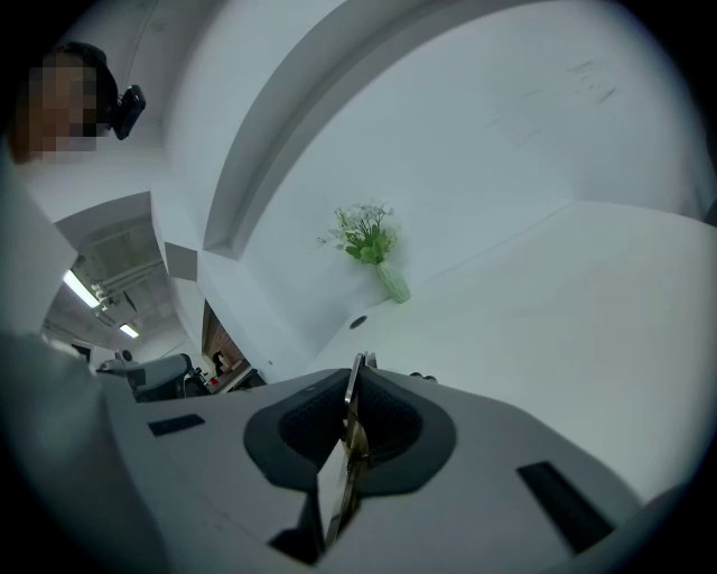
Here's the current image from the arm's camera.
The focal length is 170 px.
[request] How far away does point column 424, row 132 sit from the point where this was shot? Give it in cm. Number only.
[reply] 32.8
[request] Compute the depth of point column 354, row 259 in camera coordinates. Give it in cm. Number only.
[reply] 56.6
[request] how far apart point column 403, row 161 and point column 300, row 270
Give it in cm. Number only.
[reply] 55.2
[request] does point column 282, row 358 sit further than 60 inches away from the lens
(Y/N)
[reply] N
